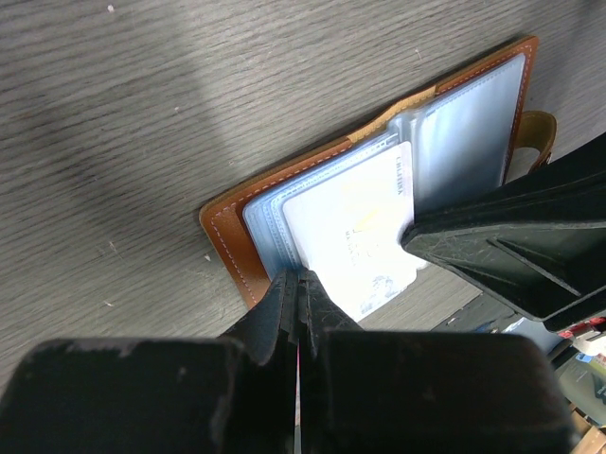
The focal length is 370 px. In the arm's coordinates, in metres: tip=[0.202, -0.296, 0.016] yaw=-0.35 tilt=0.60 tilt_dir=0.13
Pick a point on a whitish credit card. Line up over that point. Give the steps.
Whitish credit card: pixel (355, 222)
Going straight down, the gripper lands at: (286, 263)
Error right in the picture: about 0.026 m
Error up in the picture: about 0.018 m
Picture right, in the arm's axes = (cos(yaw), sin(yaw)) = (cos(-0.35), sin(-0.35)) = (0.939, -0.343)
Picture up, in the arm's axes = (-sin(yaw), cos(yaw)) = (0.343, 0.939)
Move = error right * picture right + error up * picture up = 0.026 * (0.939, -0.343) + 0.018 * (0.343, 0.939) = (0.031, 0.008) m
Target = tip + move = (0.202, -0.296) + (0.031, 0.008) = (0.233, -0.288) m
Length of the move = sqrt(0.031^2 + 0.008^2) = 0.032 m
Lined up before the move (within 0.02 m)? 0.032 >= 0.02, so no
